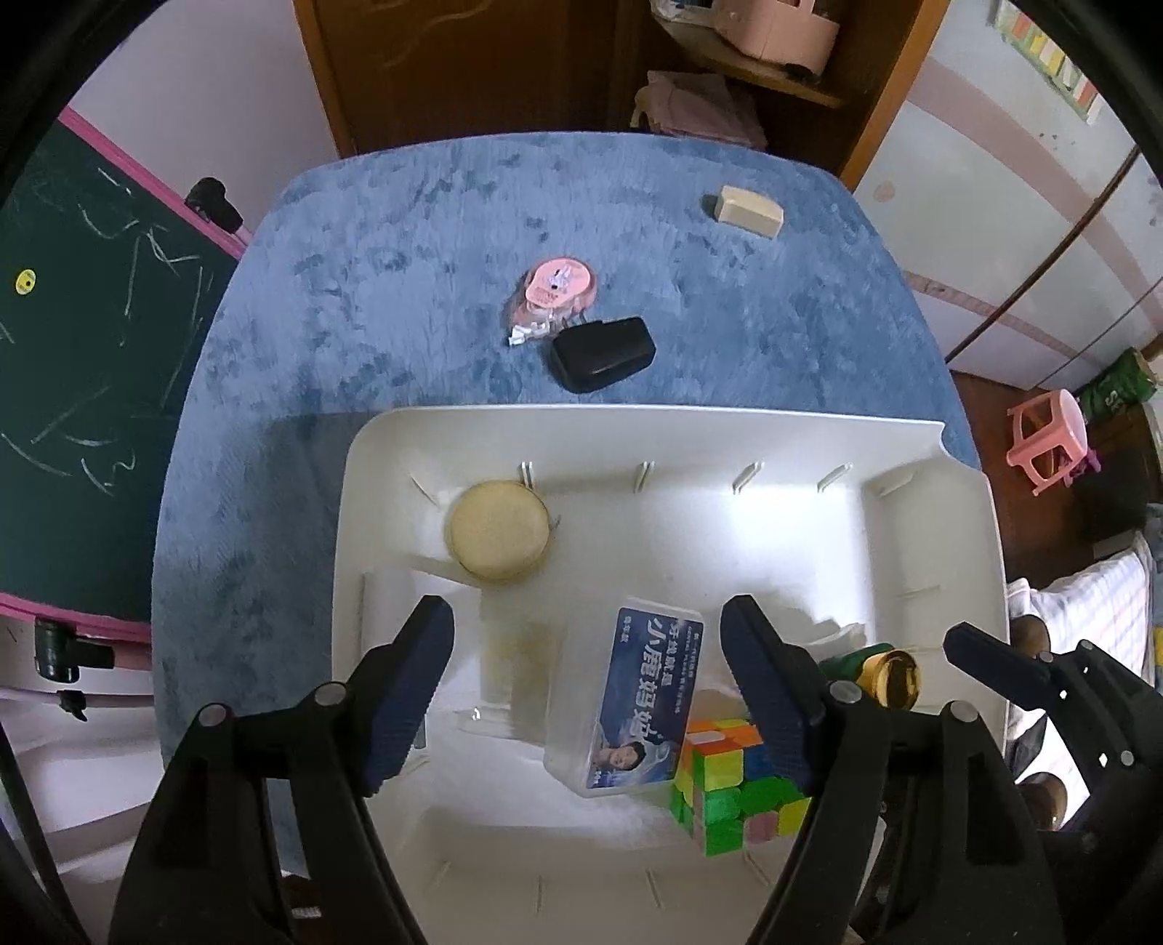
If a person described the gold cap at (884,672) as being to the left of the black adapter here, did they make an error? Yes
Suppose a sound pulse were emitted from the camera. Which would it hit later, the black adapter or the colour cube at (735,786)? The black adapter
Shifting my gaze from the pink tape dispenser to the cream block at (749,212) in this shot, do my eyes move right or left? Right
